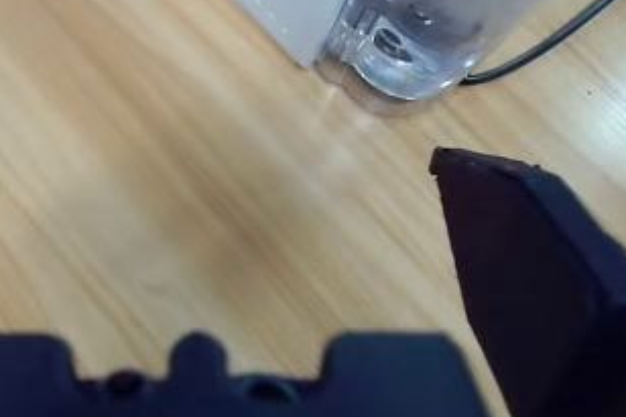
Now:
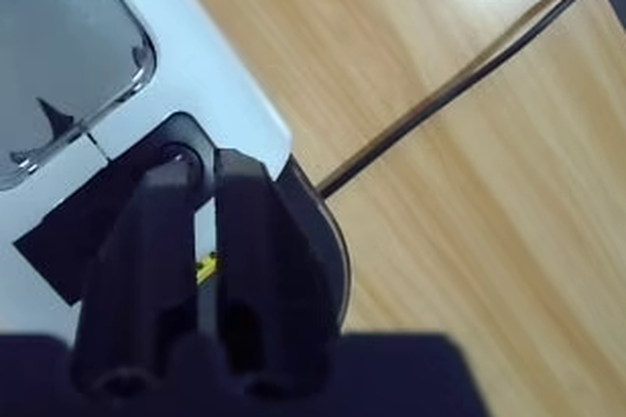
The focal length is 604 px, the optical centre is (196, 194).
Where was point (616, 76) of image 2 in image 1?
out of view
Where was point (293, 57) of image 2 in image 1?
out of view
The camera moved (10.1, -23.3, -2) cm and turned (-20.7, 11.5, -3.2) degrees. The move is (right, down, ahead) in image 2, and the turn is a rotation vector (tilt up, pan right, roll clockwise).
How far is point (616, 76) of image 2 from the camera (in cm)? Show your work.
In image 1: out of view, so can't triangulate
Depth by eye: about 43.4 cm
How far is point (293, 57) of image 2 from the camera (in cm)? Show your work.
In image 1: out of view, so can't triangulate
Depth by eye: about 37.1 cm
